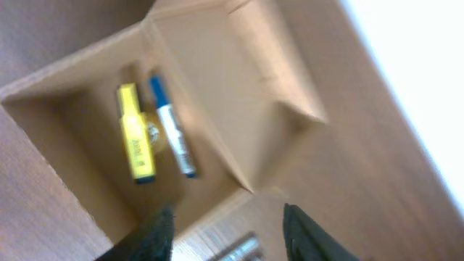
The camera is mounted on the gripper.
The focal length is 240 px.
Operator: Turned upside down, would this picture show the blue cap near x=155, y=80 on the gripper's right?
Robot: yes
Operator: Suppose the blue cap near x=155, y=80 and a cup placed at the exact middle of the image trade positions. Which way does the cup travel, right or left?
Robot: left
